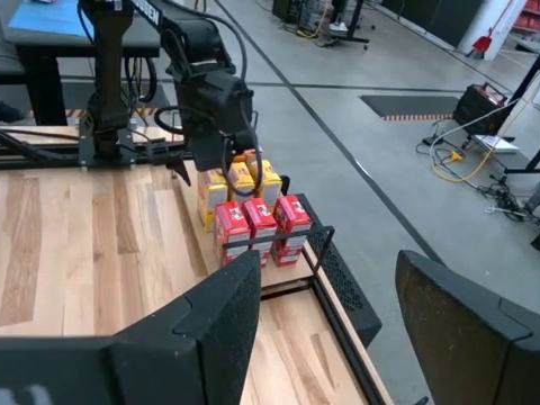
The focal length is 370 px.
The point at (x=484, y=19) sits 5.467 meters from the camera.
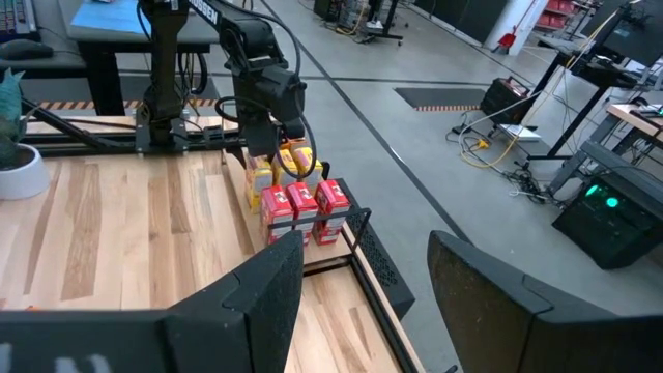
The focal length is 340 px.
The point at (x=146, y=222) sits 0.720 meters from the camera.
